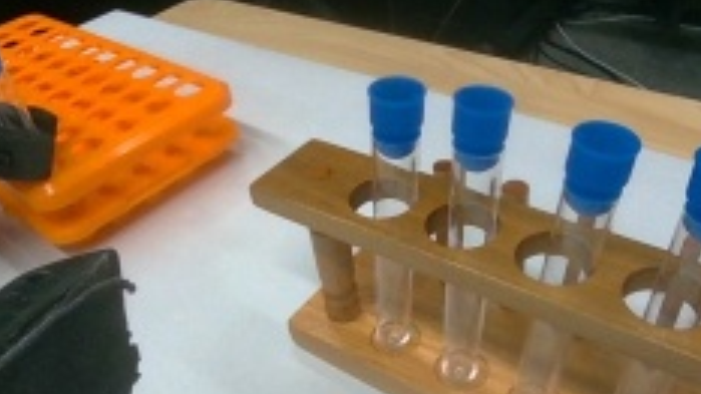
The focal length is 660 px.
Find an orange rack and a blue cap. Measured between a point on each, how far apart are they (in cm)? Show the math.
Orange rack: at (136, 106), depth: about 36.5 cm
Blue cap: at (398, 91), depth: about 18.2 cm
Difference across the image: about 14.4 cm
Depth difference = 36.5 - 18.2 = 18.3 cm
Straight-line distance = sqrt(difference across the image^2 + depth difference^2) = sqrt(14.4^2 + 18.3^2) = 23.3 cm
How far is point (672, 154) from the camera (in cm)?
38.8
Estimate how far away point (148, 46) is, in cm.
54.6
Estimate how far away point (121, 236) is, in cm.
35.3
